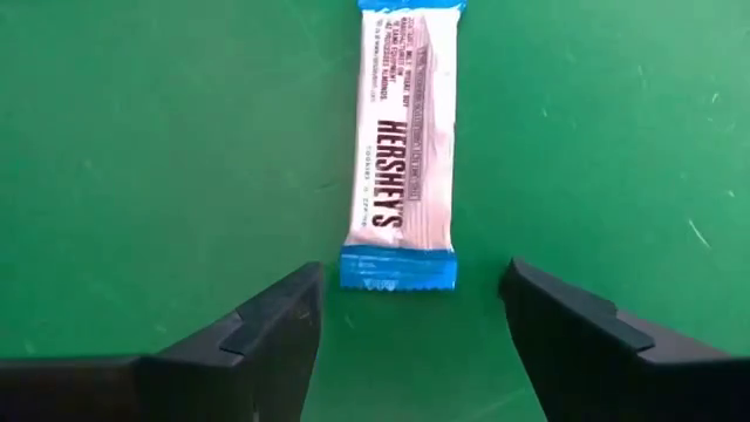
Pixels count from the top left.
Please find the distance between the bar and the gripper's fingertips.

3.7 cm

